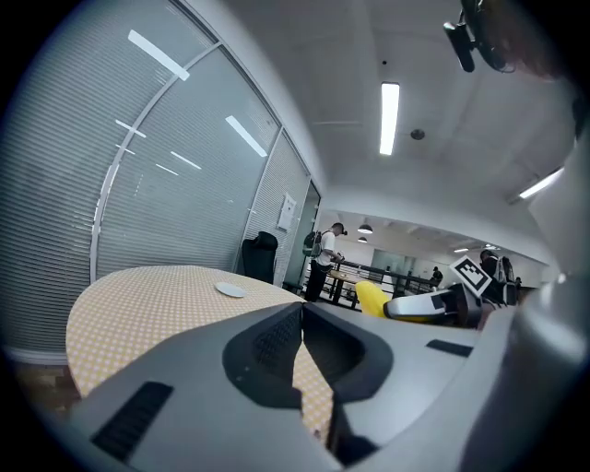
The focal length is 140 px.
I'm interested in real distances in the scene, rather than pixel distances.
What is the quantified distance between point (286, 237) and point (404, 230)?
387.2 cm

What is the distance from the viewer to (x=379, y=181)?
285.4cm

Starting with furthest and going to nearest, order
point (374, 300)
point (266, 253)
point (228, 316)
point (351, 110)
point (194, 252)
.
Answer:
1. point (351, 110)
2. point (266, 253)
3. point (194, 252)
4. point (228, 316)
5. point (374, 300)

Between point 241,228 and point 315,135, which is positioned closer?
point 241,228

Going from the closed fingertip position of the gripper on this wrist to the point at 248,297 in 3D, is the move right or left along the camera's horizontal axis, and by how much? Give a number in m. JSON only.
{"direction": "left", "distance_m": 0.249}

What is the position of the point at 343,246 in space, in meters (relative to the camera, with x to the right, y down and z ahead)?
(1.538, 0.375, 4.448)

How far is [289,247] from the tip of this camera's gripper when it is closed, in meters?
2.139

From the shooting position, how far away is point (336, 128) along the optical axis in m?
2.305

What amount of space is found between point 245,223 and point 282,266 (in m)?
1.069

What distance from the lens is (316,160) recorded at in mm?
2517

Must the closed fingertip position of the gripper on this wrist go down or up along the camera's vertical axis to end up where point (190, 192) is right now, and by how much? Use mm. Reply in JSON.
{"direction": "up", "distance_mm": 339}

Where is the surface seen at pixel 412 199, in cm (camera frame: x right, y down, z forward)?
(254.4, -78.5, 249.8)

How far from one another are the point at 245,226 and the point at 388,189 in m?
3.102

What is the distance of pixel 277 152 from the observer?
149.1cm

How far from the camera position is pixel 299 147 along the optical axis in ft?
6.061

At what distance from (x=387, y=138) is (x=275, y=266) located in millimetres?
2430

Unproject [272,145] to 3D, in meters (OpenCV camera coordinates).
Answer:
(-0.269, -1.001, 1.378)

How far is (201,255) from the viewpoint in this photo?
93.6cm

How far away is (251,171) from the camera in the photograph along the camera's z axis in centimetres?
121.9

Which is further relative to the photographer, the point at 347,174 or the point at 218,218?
the point at 347,174

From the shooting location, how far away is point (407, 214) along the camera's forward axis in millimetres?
2506

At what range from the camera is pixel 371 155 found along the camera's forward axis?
105.64 inches

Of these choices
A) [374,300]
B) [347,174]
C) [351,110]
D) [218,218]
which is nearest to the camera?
[374,300]

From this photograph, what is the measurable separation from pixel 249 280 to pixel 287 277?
1.696 m

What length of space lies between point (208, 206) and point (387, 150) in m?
2.511

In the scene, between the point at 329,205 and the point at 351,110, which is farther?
the point at 329,205

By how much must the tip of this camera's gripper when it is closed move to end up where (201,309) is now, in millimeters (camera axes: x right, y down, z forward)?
(-349, 213, 298)
